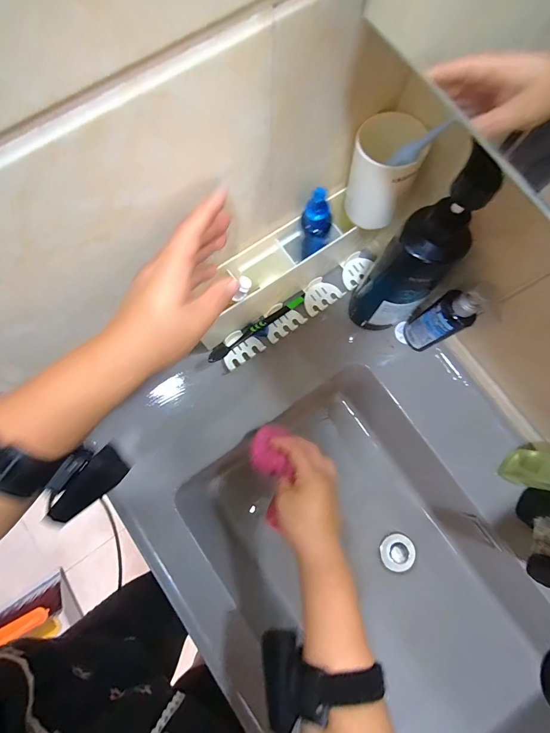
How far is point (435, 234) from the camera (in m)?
0.335
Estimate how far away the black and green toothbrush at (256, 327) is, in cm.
47.2
